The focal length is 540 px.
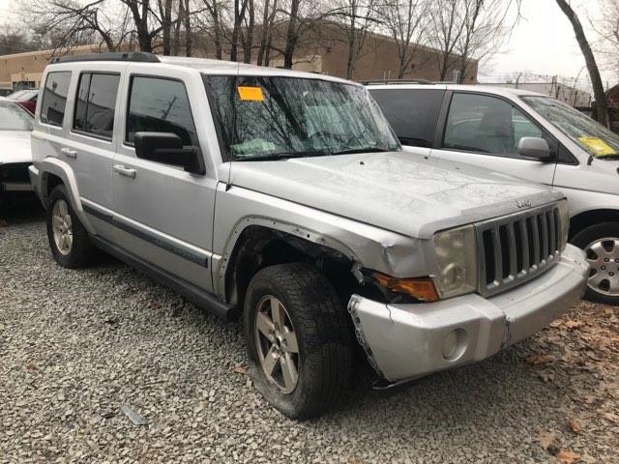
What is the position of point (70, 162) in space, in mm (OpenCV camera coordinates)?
(-2100, -607, 4762)

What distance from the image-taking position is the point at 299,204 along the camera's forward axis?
280 cm

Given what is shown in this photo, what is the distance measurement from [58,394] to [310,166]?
76.6 inches

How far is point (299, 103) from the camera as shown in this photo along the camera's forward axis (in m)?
3.64

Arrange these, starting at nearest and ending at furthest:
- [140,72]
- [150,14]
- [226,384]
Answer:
[226,384] → [140,72] → [150,14]

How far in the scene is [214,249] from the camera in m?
3.26

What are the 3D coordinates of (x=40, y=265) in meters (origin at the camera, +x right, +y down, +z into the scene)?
(-2.63, 0.33, 5.30)

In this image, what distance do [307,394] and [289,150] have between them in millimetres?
1492

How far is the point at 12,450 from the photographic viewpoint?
2629 millimetres

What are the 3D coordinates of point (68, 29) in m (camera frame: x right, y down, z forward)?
(-7.46, -6.26, 16.78)

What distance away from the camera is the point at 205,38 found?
16.1 m

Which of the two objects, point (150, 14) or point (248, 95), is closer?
point (248, 95)

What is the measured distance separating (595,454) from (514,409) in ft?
1.52

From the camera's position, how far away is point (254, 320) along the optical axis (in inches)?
123

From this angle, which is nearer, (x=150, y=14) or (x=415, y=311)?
(x=415, y=311)

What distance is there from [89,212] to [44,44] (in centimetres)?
1924

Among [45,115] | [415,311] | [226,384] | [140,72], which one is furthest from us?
[45,115]

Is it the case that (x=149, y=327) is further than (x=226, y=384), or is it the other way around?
(x=149, y=327)

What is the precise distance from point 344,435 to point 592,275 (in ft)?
9.84

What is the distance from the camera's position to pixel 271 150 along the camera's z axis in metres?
3.36

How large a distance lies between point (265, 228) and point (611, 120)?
15446 mm

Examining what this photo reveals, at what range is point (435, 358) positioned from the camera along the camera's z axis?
2346 millimetres

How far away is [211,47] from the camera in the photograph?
16906 mm
